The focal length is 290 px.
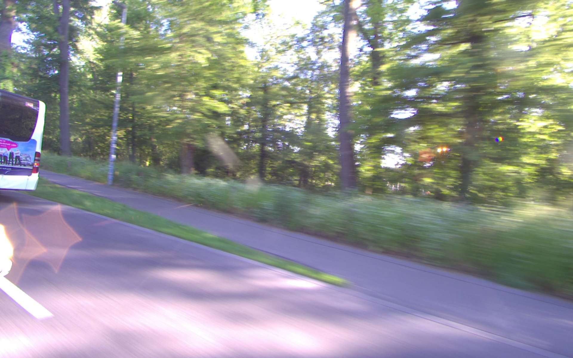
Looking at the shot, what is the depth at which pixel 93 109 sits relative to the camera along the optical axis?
2915 cm

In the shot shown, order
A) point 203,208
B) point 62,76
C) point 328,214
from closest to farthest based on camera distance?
point 328,214 → point 203,208 → point 62,76

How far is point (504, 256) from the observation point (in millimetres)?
5825

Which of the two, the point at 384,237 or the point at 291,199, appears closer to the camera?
the point at 384,237

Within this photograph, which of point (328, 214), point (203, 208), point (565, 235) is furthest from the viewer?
point (203, 208)

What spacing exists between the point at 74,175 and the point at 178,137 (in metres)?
11.3

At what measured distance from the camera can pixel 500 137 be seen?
895cm

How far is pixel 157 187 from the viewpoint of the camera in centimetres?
1281

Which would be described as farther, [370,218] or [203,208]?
[203,208]

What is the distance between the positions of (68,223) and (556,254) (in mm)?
10186

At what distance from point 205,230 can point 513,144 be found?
29.6 feet

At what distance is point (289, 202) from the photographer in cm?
860

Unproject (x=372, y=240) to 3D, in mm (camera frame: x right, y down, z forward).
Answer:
(2062, 1264, 7226)

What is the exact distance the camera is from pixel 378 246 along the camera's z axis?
7076mm

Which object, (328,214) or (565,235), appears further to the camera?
(328,214)

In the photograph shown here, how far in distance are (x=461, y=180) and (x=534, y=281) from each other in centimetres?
606

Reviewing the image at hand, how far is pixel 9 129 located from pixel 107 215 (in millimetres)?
2958

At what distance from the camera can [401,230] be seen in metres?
7.14

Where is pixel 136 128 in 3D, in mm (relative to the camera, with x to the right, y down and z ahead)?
(-13085, -4903, 25479)

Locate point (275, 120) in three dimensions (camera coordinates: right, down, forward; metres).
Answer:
(-0.62, -3.28, 15.20)

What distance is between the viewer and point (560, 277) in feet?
17.3

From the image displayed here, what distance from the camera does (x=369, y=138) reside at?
11802 mm

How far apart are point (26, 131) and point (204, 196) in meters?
5.13
